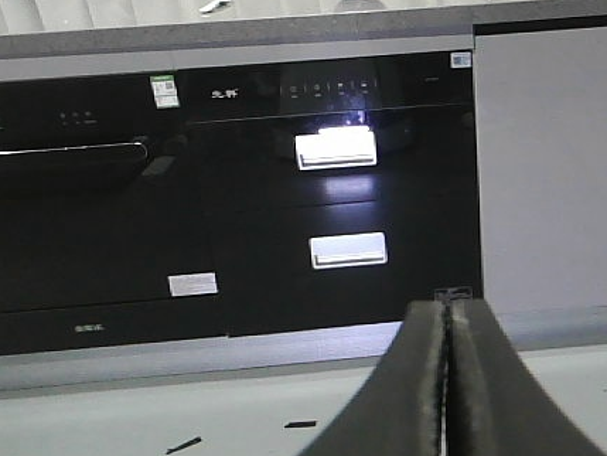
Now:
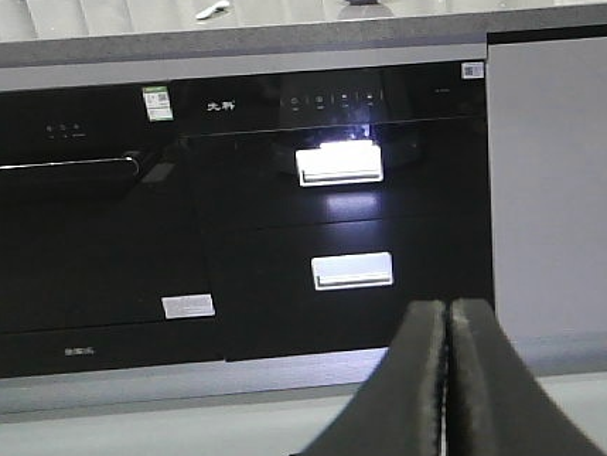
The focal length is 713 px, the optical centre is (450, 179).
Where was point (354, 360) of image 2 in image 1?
[351, 336]
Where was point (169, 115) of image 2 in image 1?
[175, 102]
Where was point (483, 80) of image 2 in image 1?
[470, 69]
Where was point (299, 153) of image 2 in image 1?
[298, 138]
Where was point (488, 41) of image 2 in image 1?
[475, 32]
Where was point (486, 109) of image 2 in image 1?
[473, 97]
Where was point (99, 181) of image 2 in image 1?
[109, 166]
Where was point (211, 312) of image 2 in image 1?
[214, 290]
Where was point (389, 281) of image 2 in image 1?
[383, 259]
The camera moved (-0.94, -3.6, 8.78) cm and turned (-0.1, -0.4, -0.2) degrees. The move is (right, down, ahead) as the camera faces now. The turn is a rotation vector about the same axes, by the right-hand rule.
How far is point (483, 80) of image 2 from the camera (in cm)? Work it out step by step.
In image 1: (470, 69)
Lens distortion: small
Corrected for the turn = (470, 69) rotated by (0.1, 0.4, 0.2) degrees = (475, 68)
Parallax in y = 68 - 80 = -12 px
Pixels from centre = 68 - 179 = -111 px
Depth = (focal length * move down - pixels from centre * move ahead) / parallax = (713 * (-3.6) - (-111) * 8.78) / (-12) = (-2566.8 - (-974.58)) / (-12) = -1592.22 / (-12) = 132.7 cm
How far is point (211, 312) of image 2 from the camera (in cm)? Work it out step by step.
In image 1: (214, 290)
Lens distortion: small
Corrected for the turn = (214, 290) rotated by (0.1, 0.4, 0.2) degrees = (219, 288)
Parallax in y = 288 - 312 = -24 px
Pixels from centre = 288 - 179 = 109 px
Depth = (focal length * move down - pixels from centre * move ahead) / parallax = (713 * (-3.6) - 109 * 8.78) / (-24) = (-2566.8 - 957.02) / (-24) = -3523.82 / (-24) = 146.8 cm
